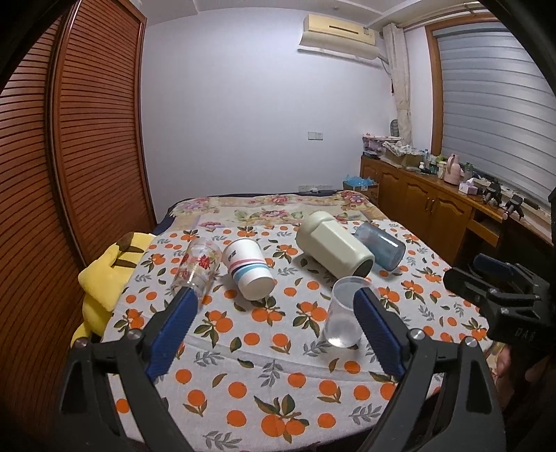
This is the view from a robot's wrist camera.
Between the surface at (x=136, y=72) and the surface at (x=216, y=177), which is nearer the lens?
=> the surface at (x=136, y=72)
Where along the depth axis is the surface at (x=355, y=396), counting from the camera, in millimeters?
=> 172 millimetres
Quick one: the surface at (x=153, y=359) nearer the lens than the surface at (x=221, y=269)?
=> yes
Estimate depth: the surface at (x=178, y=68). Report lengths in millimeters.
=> 1534 millimetres
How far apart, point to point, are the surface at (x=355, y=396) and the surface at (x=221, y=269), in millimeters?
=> 300 millimetres
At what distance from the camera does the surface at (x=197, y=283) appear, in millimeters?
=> 283 millimetres
